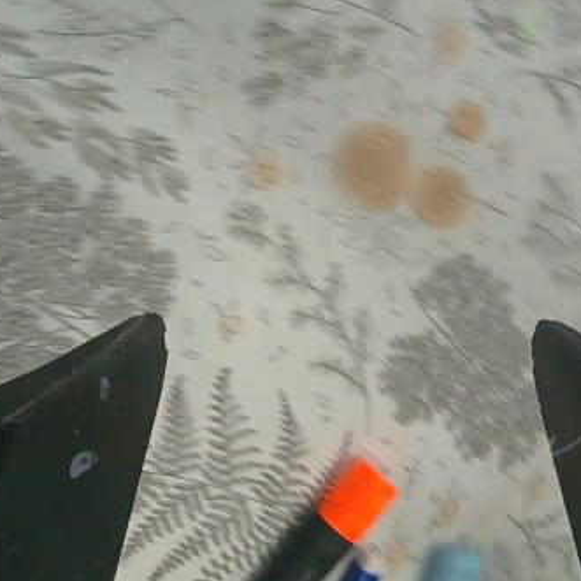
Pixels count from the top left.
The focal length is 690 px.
The bright orange cap at (x=360, y=494) has a width of 3.2 centimeters.
The bright orange cap at (x=360, y=494) is at a depth of 31.9 centimeters.
